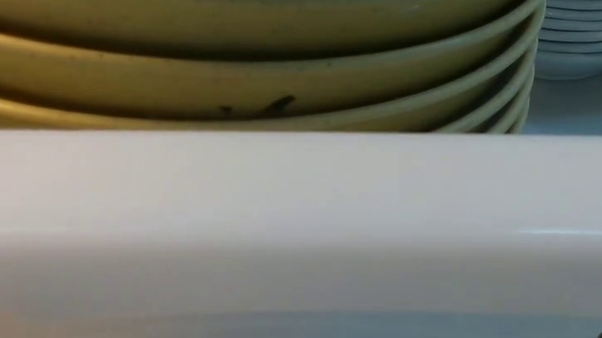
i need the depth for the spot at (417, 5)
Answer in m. 0.160 m
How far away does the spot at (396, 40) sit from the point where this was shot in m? 0.164 m
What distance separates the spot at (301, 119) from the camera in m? 0.163 m
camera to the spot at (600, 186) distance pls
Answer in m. 0.116 m
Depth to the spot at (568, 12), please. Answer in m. 0.369 m
